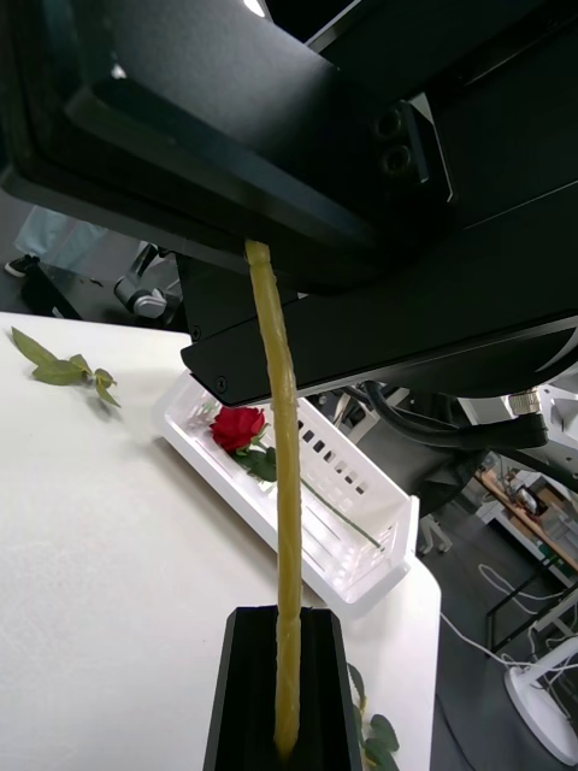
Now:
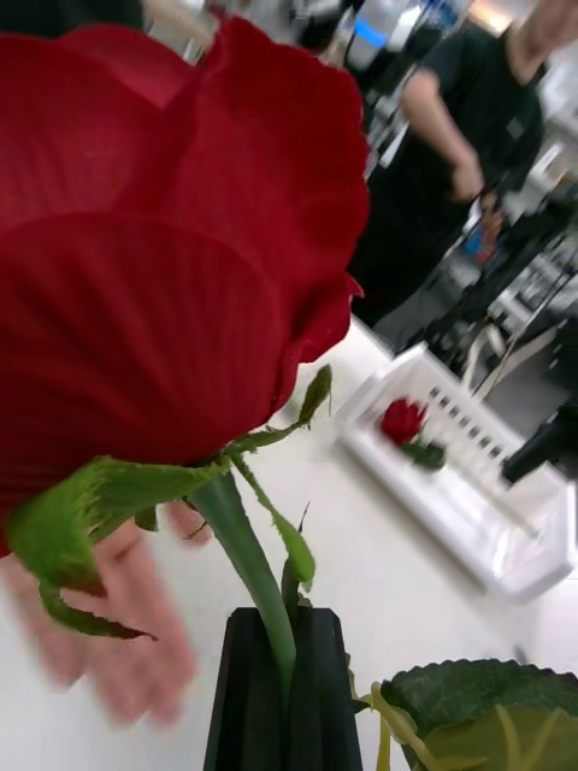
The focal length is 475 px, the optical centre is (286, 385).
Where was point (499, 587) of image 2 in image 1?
[338, 600]
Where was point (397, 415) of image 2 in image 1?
[230, 416]
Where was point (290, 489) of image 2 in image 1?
[76, 479]
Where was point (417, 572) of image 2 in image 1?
[237, 583]
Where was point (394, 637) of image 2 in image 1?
[192, 655]
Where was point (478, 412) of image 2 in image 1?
[322, 424]
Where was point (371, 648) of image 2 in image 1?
[154, 668]
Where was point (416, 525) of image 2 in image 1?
[244, 535]
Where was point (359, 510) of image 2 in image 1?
[171, 511]
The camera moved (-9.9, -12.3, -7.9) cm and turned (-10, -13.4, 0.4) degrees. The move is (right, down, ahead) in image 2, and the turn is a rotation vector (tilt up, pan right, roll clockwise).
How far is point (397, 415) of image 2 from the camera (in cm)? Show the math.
In image 1: (230, 416)
Lens distortion: small
Corrected for the turn = (230, 416) rotated by (10, 13.4, -0.4) degrees = (342, 332)
Parallax in y = 332 − 415 = -83 px
Pixels from centre = 332 − 385 = -53 px
Depth = (focal length × move down − pixels from centre × move ahead) ÷ parallax = (475 × (-12.3) − (-53) × (-7.9)) ÷ (-83) = (-5842.5 − 418.7) ÷ (-83) = -6261.2 ÷ (-83) = 75.4 cm
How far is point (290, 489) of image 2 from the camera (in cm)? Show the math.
In image 1: (76, 479)
Lens distortion: small
Corrected for the turn = (76, 479) rotated by (10, 13.4, -0.4) degrees = (201, 392)
Parallax in y = 392 − 489 = -97 px
Pixels from centre = 392 − 385 = 7 px
Depth = (focal length × move down − pixels from centre × move ahead) ÷ parallax = (475 × (-12.3) − 7 × (-7.9)) ÷ (-97) = (-5842.5 − (-55.3)) ÷ (-97) = -5787.2 ÷ (-97) = 59.7 cm
